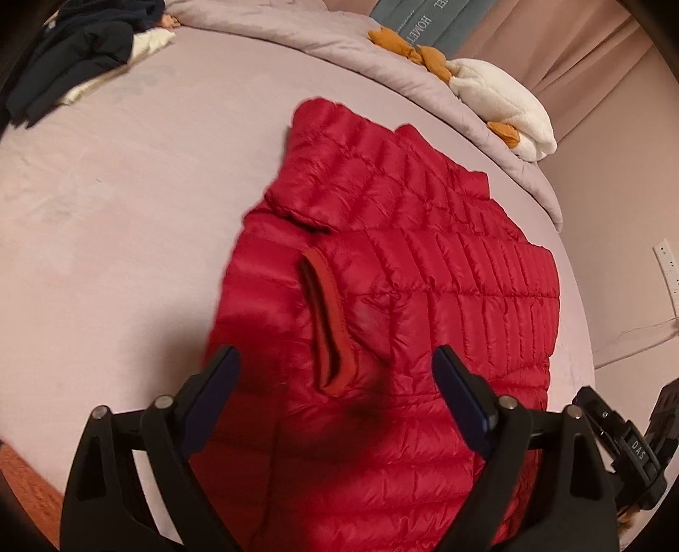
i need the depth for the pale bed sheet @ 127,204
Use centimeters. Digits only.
15.4
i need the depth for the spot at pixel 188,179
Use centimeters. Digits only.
18.9
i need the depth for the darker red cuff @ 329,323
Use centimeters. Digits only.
15.4
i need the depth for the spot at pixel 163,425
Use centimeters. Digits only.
5.4
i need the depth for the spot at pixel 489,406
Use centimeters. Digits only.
6.9
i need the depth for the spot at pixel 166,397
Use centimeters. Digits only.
6.7
